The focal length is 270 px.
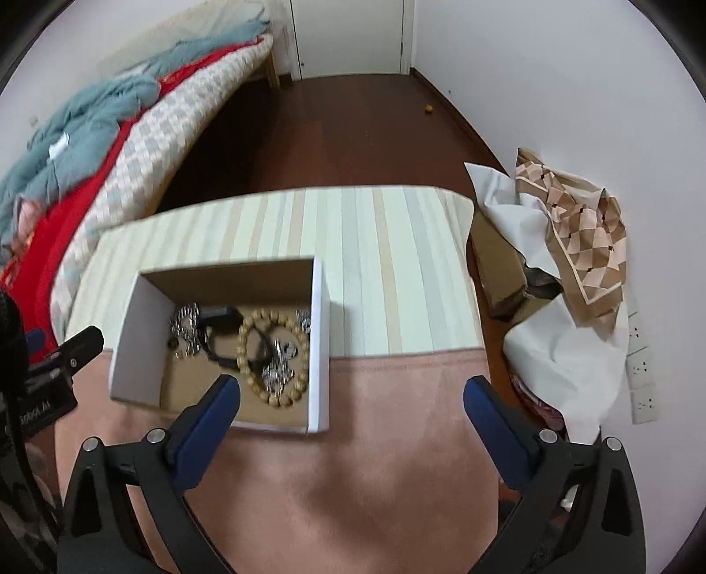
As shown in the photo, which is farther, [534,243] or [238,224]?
[534,243]

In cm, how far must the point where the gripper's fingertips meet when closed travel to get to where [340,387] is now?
10.1

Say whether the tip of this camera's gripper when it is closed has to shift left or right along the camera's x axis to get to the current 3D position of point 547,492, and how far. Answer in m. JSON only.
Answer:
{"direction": "right", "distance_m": 0.049}

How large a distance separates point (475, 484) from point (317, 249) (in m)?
0.278

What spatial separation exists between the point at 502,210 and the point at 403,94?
138.0 centimetres

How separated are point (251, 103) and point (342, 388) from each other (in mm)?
2008

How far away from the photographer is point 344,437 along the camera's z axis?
204mm

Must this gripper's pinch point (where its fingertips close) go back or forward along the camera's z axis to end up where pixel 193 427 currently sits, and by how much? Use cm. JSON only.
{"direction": "back", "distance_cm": 5.9}

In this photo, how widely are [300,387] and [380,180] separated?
94.6cm

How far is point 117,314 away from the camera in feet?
0.849

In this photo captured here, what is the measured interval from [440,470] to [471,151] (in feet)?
4.418

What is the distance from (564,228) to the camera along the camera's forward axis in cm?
53.9

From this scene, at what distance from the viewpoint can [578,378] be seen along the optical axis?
1.429ft

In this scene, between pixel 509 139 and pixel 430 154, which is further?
pixel 430 154

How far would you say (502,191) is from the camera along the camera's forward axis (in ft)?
2.126

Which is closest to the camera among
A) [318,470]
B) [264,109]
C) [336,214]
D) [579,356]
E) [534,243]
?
[318,470]

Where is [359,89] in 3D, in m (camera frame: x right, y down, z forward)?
(0.059, -1.429, 1.441)

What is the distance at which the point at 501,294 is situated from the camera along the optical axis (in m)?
0.607

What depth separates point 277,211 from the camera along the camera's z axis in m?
0.313

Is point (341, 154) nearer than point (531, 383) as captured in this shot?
No

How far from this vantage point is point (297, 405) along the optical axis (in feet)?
0.703

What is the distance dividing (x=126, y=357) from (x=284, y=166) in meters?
1.076

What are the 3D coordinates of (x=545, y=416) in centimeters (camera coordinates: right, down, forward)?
(46.5, 27.8, 48.4)

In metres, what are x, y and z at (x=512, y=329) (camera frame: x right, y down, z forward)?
(0.397, 0.073, 0.586)

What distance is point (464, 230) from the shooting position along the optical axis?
0.354m

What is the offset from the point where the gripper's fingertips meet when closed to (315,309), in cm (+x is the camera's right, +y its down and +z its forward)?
(-2.4, -3.0, 4.5)

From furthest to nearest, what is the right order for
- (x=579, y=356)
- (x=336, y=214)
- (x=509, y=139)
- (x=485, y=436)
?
(x=509, y=139), (x=579, y=356), (x=336, y=214), (x=485, y=436)
